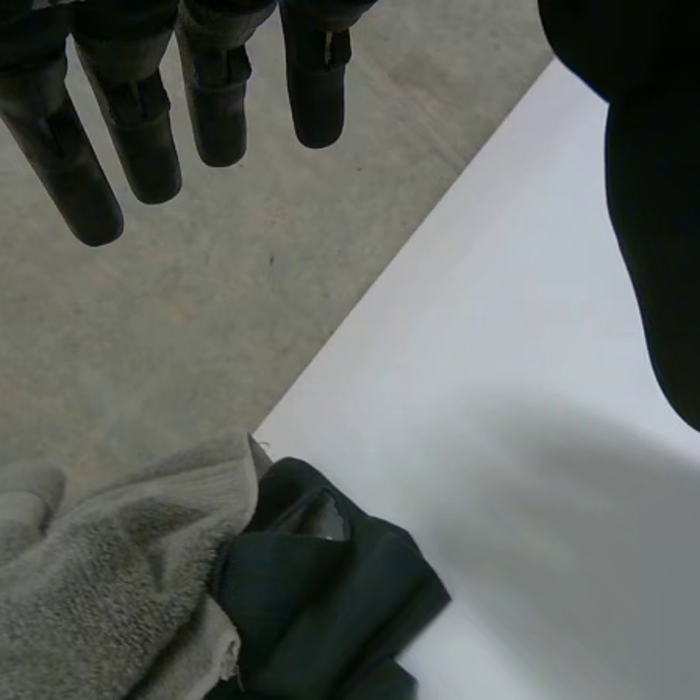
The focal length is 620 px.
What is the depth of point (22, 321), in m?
0.60
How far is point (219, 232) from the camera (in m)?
0.62
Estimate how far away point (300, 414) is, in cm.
58.1
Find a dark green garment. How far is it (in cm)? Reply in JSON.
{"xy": [308, 617], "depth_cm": 27.1}
